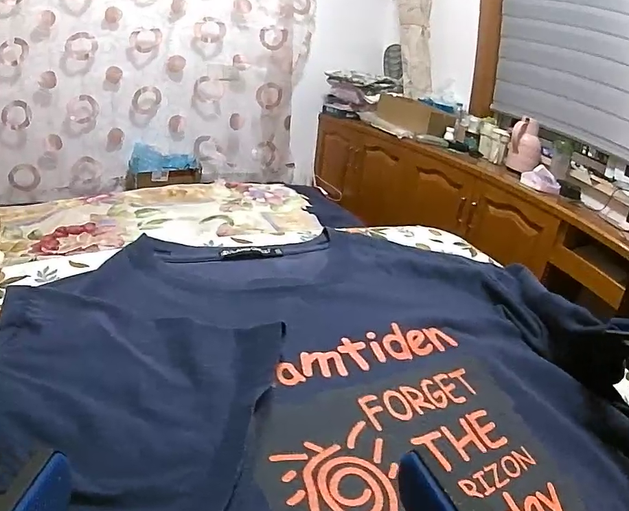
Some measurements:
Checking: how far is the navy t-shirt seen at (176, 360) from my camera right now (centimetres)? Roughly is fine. 24
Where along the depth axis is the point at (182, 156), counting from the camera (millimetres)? 1961
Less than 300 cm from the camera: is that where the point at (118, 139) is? Yes.
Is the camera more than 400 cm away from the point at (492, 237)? No.
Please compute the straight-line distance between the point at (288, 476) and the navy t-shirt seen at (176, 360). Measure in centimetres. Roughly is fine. 10
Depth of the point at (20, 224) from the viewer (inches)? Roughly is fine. 41
